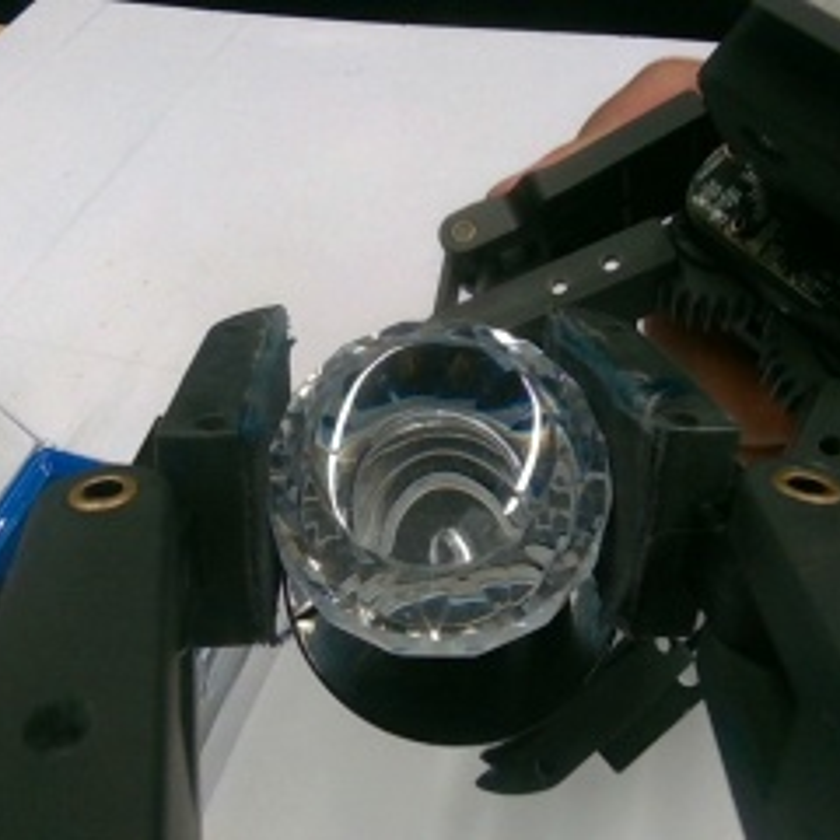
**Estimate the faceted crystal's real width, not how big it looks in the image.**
1.5 inches

